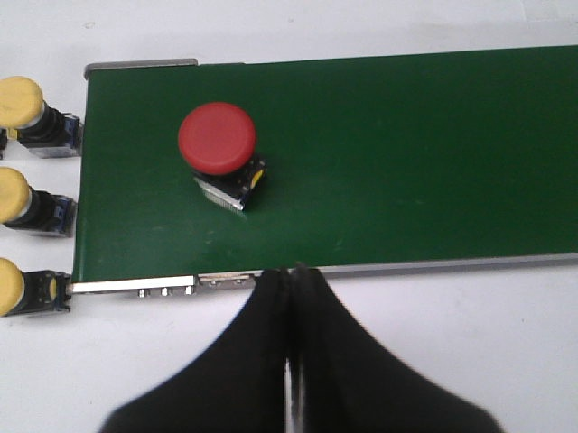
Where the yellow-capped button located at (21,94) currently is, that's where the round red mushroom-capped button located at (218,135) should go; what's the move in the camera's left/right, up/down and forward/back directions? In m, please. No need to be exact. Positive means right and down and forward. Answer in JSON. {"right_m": -0.14, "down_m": -0.04, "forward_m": 0.07}
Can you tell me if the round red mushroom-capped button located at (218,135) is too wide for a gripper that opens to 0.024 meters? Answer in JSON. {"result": true}
